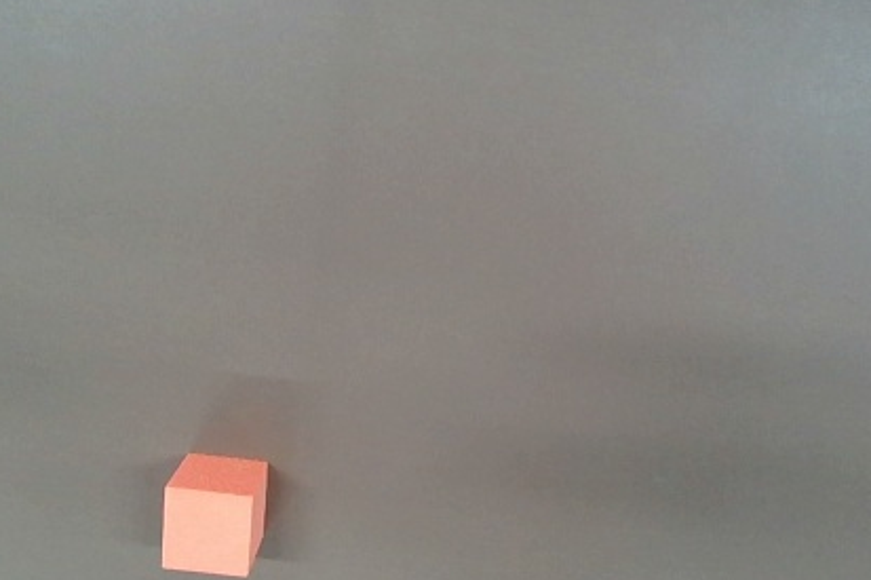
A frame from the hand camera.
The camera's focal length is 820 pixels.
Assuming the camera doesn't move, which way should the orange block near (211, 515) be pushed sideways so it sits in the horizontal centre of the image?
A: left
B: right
B: right

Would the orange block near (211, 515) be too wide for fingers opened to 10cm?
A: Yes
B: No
B: No

